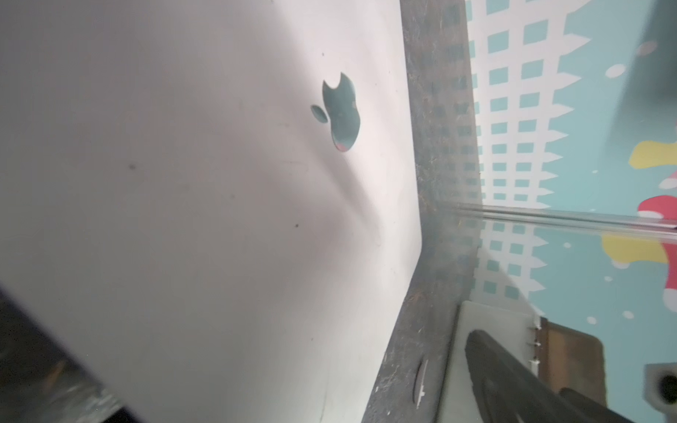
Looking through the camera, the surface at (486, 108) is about 51.2 centimetres away.
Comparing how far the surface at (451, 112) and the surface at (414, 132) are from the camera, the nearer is the surface at (414, 132).
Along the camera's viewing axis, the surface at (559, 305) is 58.4 centimetres out.
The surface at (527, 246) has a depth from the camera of 68.1 centimetres.
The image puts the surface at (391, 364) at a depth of 24.7 centimetres.
